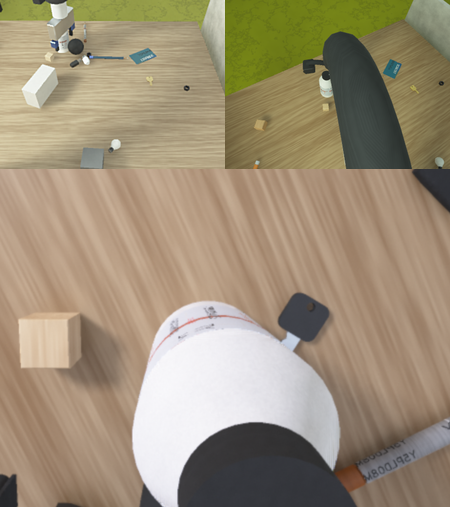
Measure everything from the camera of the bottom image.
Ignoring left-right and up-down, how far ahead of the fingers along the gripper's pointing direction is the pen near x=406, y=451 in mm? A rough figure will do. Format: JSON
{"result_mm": 47}
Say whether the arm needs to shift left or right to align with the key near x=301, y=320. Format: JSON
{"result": "right"}
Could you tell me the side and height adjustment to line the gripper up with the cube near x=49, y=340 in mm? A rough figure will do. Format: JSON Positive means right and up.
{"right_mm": -39, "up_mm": 44}
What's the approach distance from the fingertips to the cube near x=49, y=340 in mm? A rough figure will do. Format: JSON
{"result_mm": 36}
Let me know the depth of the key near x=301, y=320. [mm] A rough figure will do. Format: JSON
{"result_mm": 179}
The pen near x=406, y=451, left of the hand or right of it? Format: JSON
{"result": "right"}
